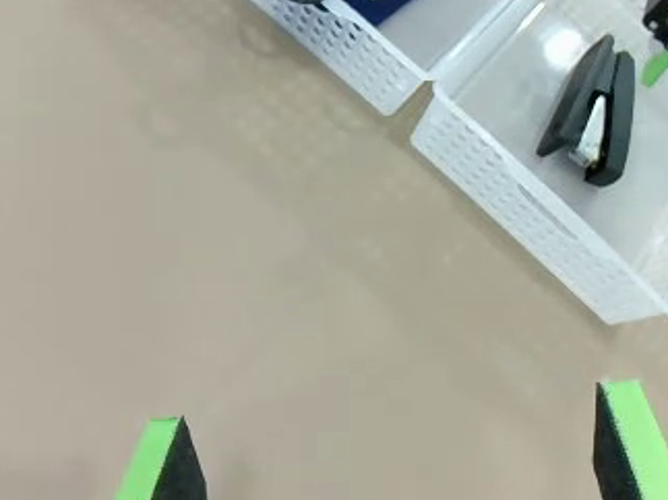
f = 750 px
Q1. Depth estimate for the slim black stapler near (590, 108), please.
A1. 0.530 meters from the camera.

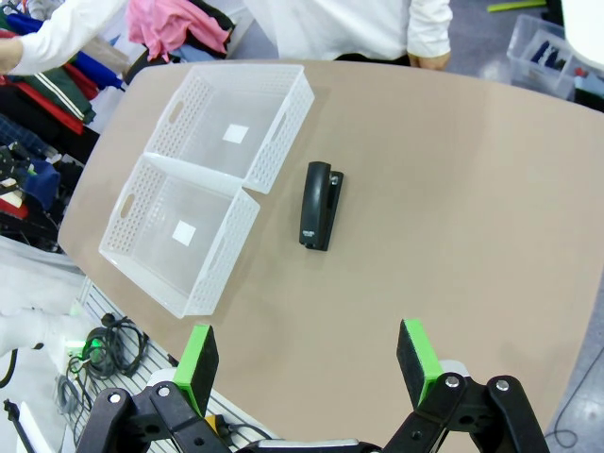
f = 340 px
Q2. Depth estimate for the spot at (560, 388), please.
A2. 0.290 meters from the camera.

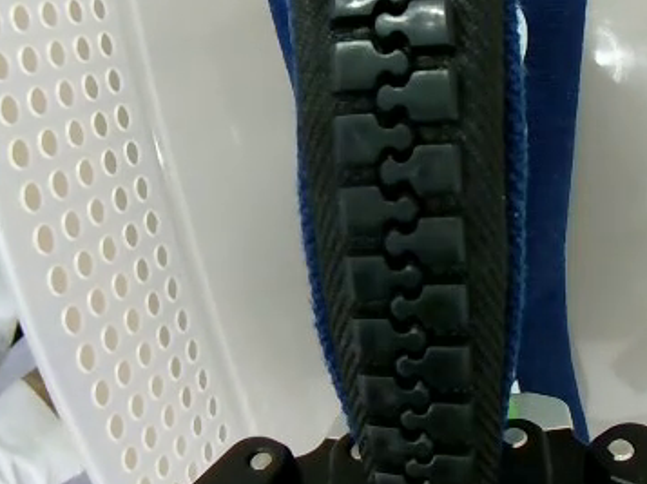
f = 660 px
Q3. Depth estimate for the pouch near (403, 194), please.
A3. 0.064 meters from the camera.

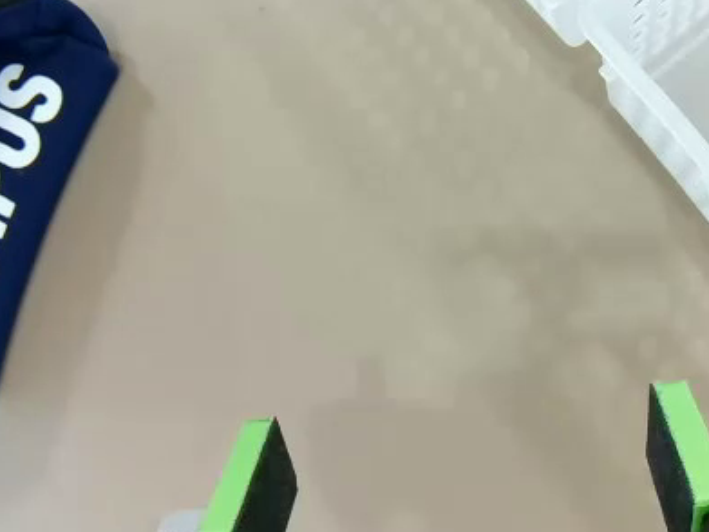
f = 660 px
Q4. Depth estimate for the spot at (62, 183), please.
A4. 0.306 meters from the camera.

